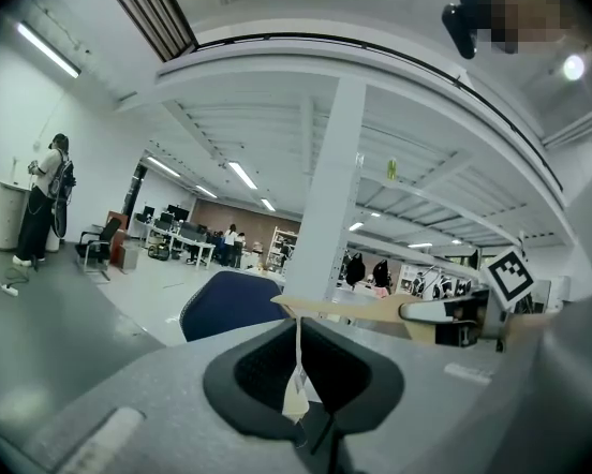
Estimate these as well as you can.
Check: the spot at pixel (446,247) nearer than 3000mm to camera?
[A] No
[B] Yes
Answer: A
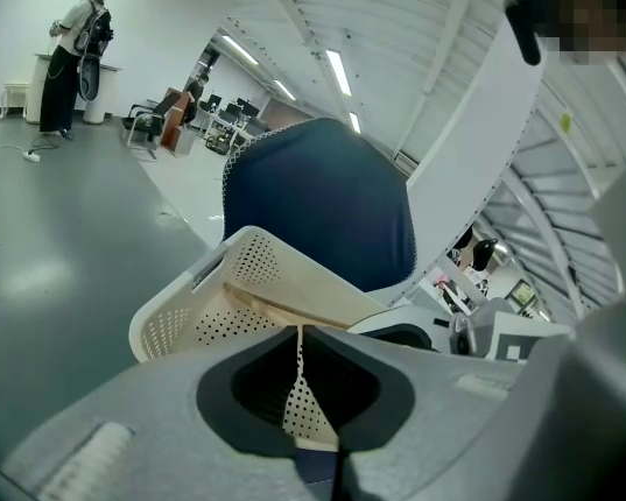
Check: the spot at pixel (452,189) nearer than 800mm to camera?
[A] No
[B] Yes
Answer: B
